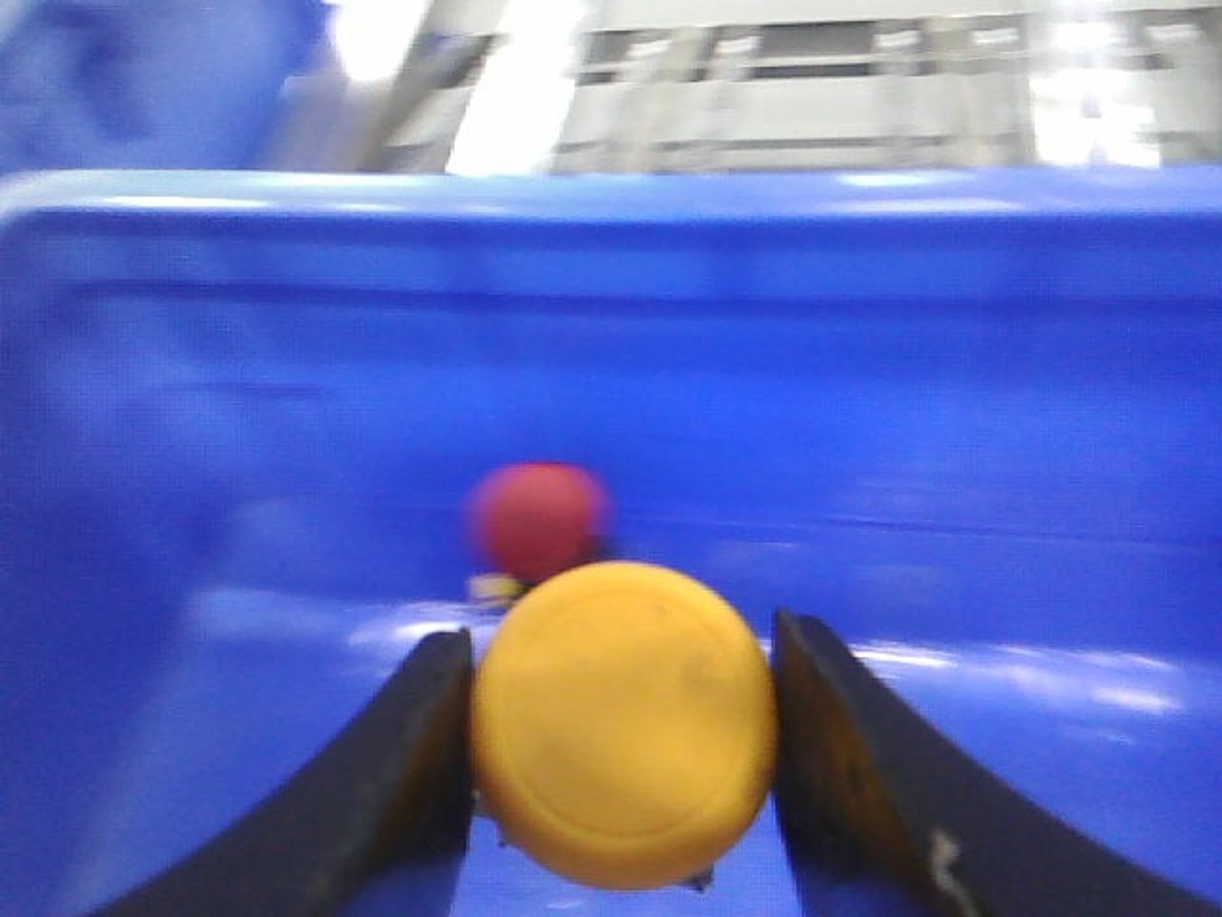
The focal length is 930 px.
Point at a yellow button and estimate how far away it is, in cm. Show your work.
Pixel: (625, 705)
Opposite edges: (472, 725), (776, 725)
Size in pixels = 776 − 472 = 304 px
Actual size ≈ 3.4 cm
Distance from the camera = focal length × actual size / size in pixels = 930 × 3.4 / 304 = 10.4 cm
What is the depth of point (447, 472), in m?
0.330
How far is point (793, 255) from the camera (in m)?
0.218
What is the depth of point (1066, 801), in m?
0.275
